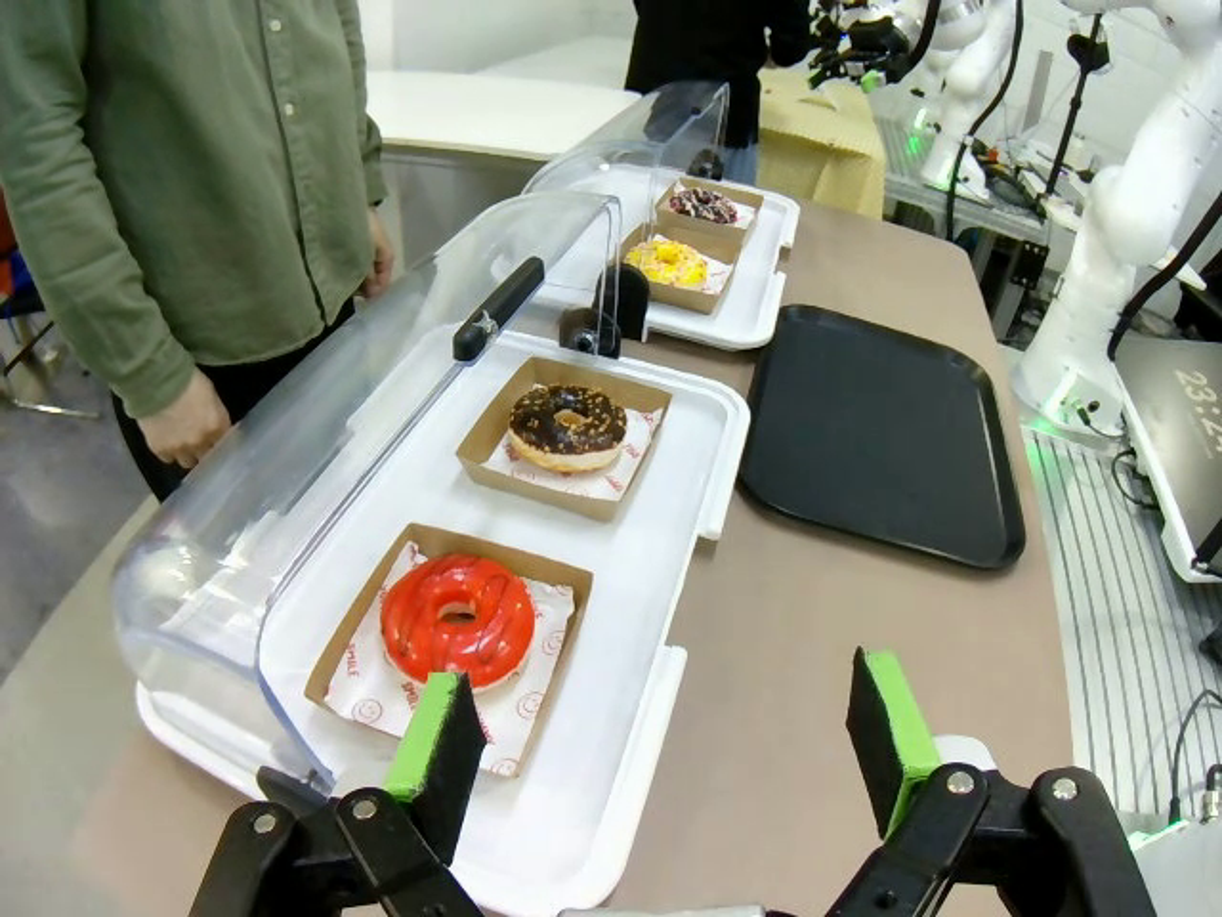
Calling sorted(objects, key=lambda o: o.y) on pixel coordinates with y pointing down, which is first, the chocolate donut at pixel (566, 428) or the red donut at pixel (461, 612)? the chocolate donut
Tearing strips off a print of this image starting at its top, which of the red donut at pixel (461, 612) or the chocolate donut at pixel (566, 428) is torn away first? the chocolate donut
